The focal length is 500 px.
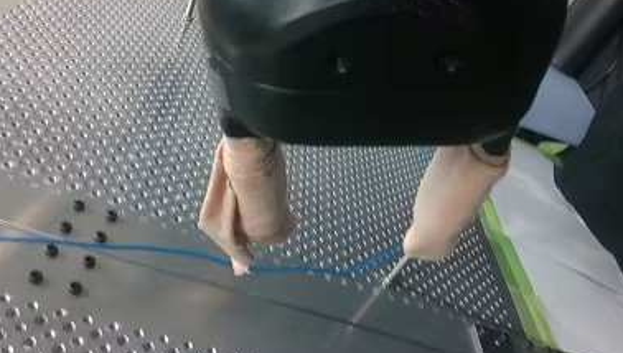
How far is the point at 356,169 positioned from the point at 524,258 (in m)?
0.295

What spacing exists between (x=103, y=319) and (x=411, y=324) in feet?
1.022

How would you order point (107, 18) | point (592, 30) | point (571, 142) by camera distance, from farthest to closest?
point (592, 30), point (571, 142), point (107, 18)

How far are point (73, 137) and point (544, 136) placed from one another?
3.442 feet

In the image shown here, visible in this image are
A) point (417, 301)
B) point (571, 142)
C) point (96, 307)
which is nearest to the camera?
point (96, 307)

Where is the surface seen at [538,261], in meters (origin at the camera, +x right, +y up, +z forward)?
(0.355, -0.133, 0.774)

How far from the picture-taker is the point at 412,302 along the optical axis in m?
0.568

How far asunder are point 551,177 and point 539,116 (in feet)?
0.717

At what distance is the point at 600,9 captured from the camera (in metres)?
1.424

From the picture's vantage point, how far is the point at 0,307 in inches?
14.56

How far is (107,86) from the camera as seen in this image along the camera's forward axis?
63.6 centimetres

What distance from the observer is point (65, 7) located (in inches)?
29.03

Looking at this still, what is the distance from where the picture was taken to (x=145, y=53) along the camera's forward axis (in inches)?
29.05

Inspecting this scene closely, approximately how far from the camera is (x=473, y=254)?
70.1cm

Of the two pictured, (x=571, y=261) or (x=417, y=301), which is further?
(x=571, y=261)

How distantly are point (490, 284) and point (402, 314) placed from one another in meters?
0.182

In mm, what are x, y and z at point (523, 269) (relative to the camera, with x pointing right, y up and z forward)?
(311, -137, 726)

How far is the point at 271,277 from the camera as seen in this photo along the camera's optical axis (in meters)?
0.505

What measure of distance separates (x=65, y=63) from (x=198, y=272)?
344 mm

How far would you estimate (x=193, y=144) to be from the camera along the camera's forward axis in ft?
2.032

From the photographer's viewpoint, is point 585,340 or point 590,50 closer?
point 585,340

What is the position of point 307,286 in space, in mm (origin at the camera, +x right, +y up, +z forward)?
(-4, -114, 517)

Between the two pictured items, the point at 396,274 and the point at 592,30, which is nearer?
the point at 396,274
